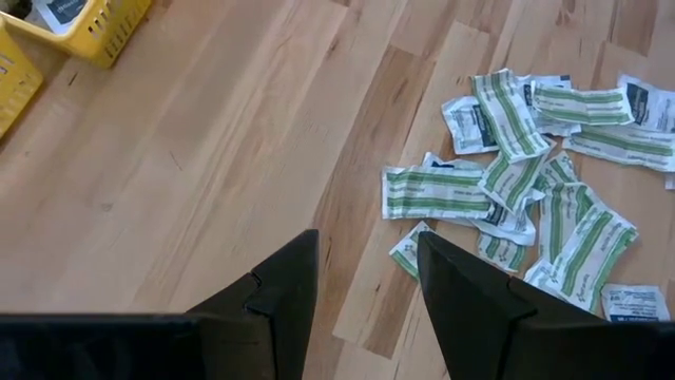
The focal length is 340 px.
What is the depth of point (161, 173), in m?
0.248
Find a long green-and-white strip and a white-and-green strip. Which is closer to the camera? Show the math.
Long green-and-white strip: pixel (573, 106), depth ≈ 28.5 cm
White-and-green strip: pixel (603, 235), depth ≈ 25.8 cm
Compare the depths: 25.8 < 28.5
Closer: white-and-green strip
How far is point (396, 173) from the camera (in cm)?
25.9
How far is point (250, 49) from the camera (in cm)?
27.8
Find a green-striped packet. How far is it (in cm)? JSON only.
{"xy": [521, 143], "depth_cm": 26.5}
